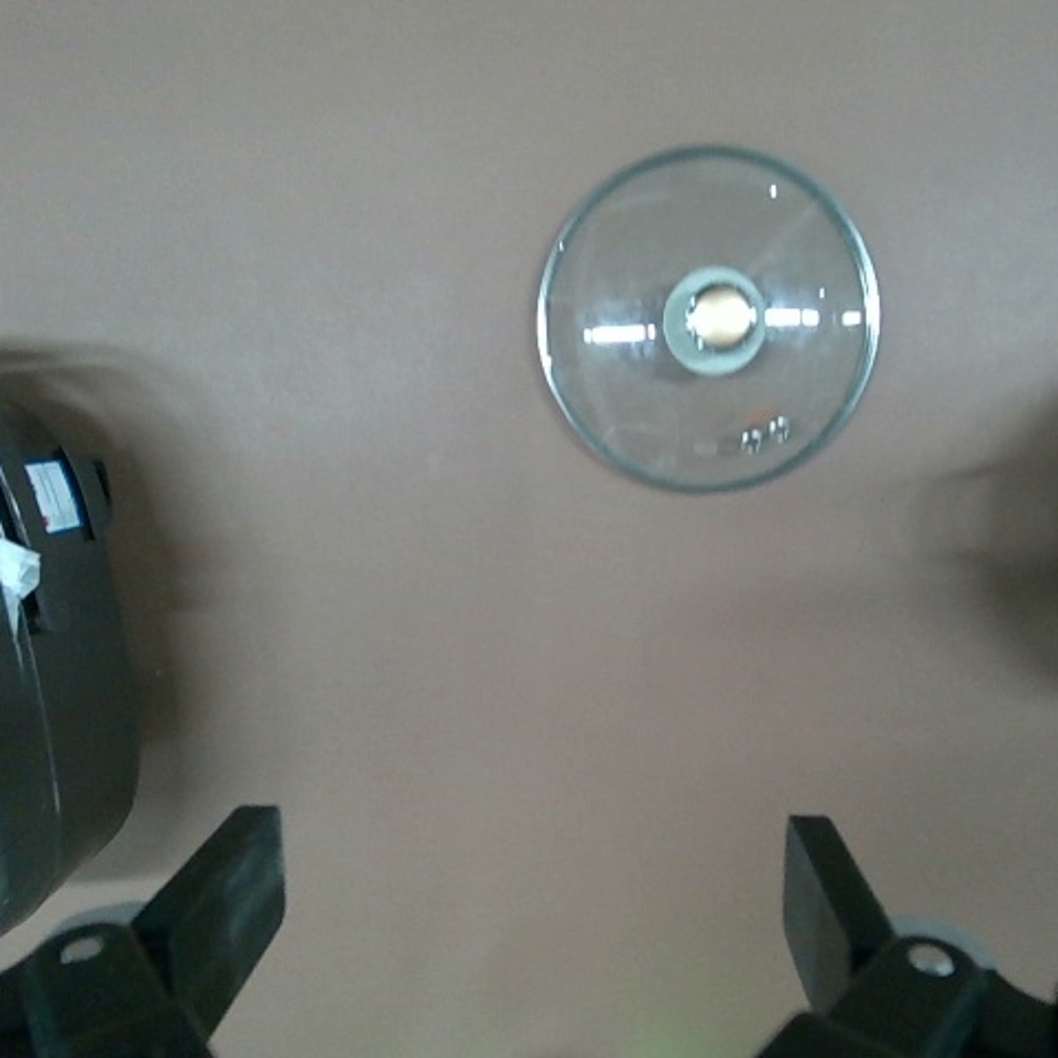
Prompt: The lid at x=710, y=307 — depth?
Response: 59.4cm.

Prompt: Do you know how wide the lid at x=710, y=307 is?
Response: 24.2cm.

